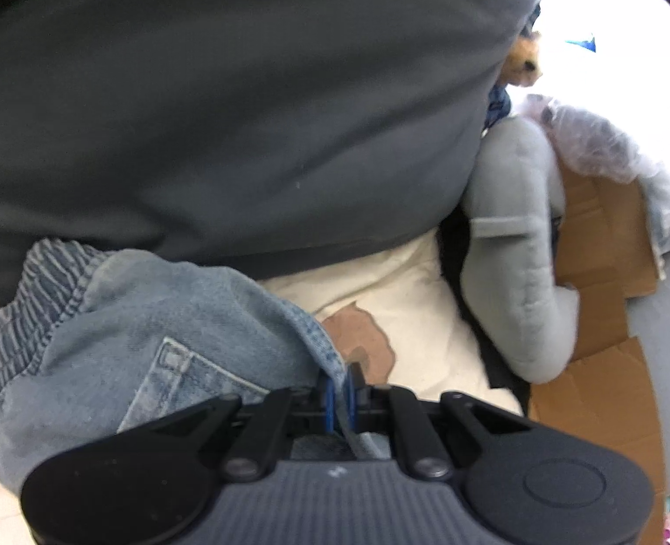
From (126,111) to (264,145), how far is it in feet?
0.232

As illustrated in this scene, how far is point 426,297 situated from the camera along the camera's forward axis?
0.292 metres

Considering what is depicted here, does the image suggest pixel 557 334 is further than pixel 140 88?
Yes

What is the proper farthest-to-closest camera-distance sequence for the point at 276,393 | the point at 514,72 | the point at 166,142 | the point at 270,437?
the point at 514,72 > the point at 166,142 > the point at 276,393 > the point at 270,437

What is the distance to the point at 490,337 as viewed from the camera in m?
0.282

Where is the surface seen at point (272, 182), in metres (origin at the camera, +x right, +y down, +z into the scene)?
(-0.033, -0.049, 0.166)

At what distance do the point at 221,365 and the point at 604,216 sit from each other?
473mm

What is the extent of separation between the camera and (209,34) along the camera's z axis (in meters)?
0.094

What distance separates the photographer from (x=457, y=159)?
0.221 metres

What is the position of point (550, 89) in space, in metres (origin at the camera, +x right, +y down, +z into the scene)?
(0.260, -0.230, 0.281)

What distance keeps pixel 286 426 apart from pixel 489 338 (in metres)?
0.272

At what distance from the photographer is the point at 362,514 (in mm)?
44

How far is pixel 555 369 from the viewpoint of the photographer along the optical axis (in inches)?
11.06

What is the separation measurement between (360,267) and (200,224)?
12.9 cm

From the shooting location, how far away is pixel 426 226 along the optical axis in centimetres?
25.8

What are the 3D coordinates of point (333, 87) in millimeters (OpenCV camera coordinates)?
(-1, -91, 139)

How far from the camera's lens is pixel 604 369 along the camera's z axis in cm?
35.0

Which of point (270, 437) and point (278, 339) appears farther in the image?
point (278, 339)

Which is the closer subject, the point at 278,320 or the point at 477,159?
the point at 278,320

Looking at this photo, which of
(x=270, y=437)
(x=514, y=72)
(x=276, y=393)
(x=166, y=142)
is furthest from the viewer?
(x=514, y=72)

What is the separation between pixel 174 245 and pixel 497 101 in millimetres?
349

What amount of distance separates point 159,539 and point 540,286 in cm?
28.2

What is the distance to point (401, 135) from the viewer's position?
17.9 cm
